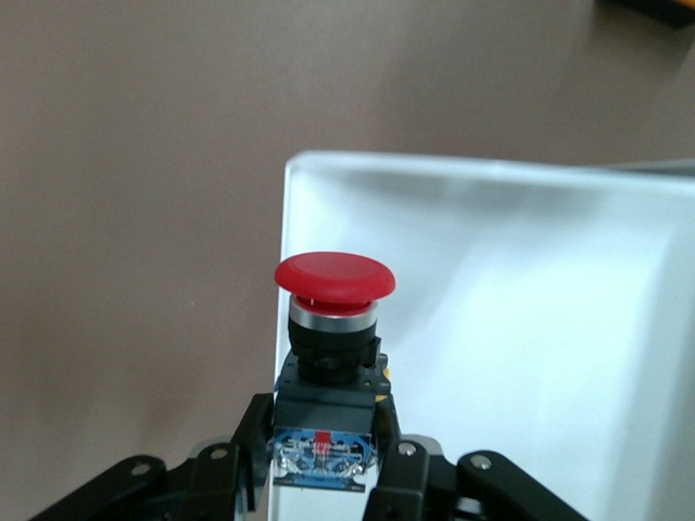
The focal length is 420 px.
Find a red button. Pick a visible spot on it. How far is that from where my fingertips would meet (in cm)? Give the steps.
Where the fingertips would meet: at (322, 415), depth ~ 16.4 cm
Red button: at (339, 282), depth ~ 12.7 cm
Forward = object depth - fingertip depth = 12.7 - 16.4 = -3.7 cm
Right of the fingertips ~ 0.8 cm
Down from the fingertips ~ -5.4 cm
Distance = sqrt(forward**2 + right**2 + down**2) = sqrt((-3.7)**2 + 0.8**2 + (-5.4)**2) = 6.6 cm
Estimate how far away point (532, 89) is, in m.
0.325
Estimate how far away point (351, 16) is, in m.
0.308
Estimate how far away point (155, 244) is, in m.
0.338
